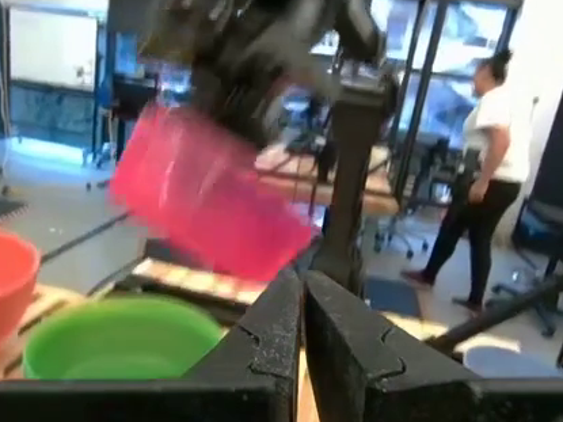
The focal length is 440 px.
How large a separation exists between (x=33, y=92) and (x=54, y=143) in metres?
0.60

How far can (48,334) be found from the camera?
0.836ft

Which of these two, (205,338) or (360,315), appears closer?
(360,315)

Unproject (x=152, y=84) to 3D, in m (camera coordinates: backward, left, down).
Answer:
(-4.265, 1.275, -1.241)

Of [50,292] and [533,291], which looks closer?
[50,292]

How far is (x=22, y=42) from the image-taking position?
469.2 centimetres

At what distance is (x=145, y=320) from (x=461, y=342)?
21.99 inches

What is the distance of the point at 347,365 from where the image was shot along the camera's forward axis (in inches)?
2.72

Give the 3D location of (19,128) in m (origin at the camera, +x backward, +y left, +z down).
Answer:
(-4.902, 3.030, -0.956)

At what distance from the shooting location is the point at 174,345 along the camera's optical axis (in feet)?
1.03

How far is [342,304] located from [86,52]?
5389 millimetres

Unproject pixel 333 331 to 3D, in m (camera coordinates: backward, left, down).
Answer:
(-0.077, -0.009, 0.021)

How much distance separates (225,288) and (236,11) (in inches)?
25.97

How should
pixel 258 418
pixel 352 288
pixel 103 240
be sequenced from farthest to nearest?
pixel 103 240, pixel 352 288, pixel 258 418

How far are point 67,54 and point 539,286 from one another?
5215mm

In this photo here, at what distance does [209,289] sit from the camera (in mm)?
854

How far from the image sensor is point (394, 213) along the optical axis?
2008 millimetres

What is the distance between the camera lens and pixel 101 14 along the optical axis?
462.2cm

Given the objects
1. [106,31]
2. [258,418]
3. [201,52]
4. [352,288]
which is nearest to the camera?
[258,418]

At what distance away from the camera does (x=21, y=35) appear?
467.8 centimetres

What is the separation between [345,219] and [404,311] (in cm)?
246.7

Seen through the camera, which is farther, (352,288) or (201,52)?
(352,288)

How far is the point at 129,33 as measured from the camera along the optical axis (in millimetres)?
4682
